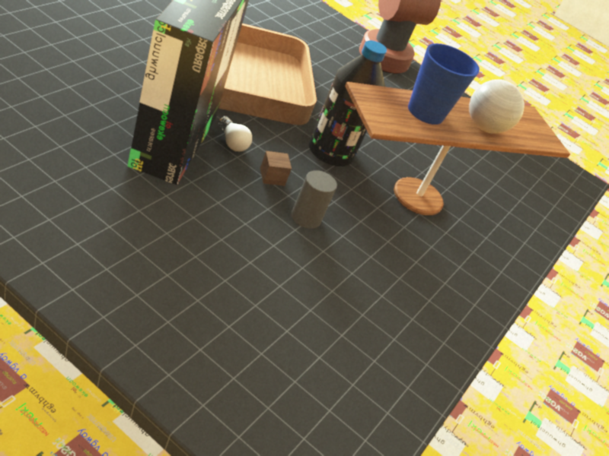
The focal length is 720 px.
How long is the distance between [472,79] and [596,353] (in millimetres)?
1340

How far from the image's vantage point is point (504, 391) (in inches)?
68.08

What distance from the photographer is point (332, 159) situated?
100.0 cm

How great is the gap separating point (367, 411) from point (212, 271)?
0.225 meters

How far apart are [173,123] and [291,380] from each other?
1.051 feet

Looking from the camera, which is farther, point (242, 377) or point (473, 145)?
point (473, 145)

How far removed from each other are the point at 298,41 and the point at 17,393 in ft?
2.714

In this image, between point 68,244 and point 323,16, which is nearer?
point 68,244

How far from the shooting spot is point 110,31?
3.530ft

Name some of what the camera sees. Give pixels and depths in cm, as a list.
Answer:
- cup (441, 82): 84.0 cm
- box (183, 83): 78.3 cm
- cylinder (314, 199): 86.2 cm
- bulb (235, 134): 93.7 cm

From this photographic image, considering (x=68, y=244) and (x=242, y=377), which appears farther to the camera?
(x=68, y=244)

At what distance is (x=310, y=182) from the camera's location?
2.814 ft

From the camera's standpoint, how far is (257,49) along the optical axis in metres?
1.167

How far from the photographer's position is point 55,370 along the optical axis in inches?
55.10

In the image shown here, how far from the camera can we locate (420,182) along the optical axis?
1.029 m

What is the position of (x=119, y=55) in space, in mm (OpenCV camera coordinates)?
(-268, -251, 1039)

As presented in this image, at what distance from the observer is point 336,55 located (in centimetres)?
124.2

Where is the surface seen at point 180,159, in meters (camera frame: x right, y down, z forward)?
(-0.146, -0.082, 0.849)
